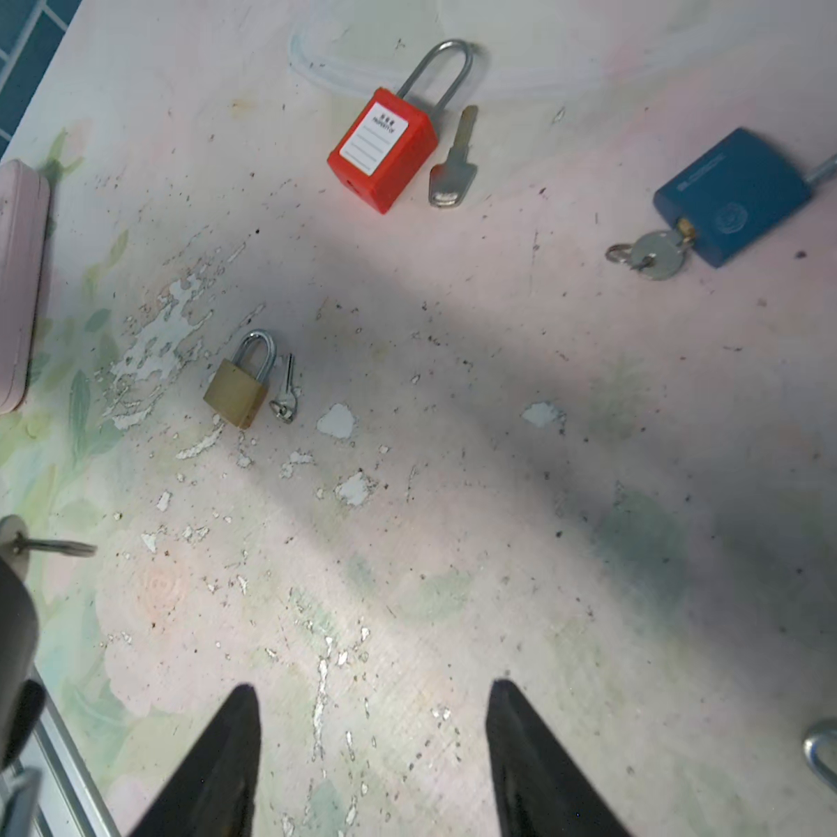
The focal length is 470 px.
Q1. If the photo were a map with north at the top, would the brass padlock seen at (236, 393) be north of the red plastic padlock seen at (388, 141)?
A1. no

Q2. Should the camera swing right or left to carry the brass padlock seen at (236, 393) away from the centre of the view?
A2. right

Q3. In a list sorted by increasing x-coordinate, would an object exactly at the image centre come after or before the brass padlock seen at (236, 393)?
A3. after

